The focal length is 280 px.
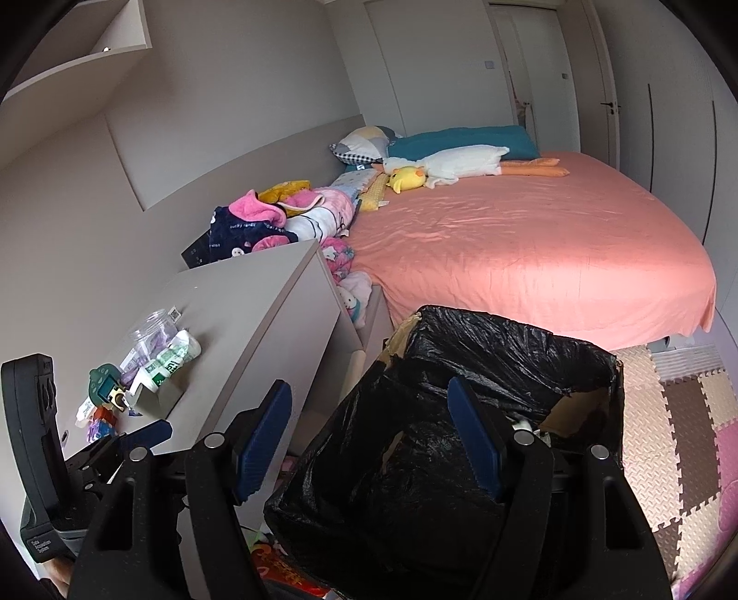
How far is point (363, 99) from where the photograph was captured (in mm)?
2290

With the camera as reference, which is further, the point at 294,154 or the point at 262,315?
the point at 294,154

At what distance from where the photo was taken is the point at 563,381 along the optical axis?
0.318 meters

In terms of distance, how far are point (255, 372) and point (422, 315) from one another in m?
0.255

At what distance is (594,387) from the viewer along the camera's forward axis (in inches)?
10.81

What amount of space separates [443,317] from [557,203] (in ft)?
3.322

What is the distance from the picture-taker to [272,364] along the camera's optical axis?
39.3cm

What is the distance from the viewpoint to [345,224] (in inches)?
43.70

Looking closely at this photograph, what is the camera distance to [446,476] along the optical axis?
0.407m

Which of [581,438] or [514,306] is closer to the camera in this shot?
[581,438]

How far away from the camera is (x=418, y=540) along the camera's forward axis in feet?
1.070

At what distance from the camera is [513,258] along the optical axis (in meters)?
0.797

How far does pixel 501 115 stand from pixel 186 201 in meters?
2.924

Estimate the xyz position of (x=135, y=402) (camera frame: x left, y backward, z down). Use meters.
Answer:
(0.278, -0.238, 0.108)

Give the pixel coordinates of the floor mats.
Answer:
(669,439)

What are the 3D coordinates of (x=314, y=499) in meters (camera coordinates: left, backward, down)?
(0.067, -0.287, 0.229)

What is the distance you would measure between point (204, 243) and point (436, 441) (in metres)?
0.855

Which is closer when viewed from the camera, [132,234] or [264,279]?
[264,279]
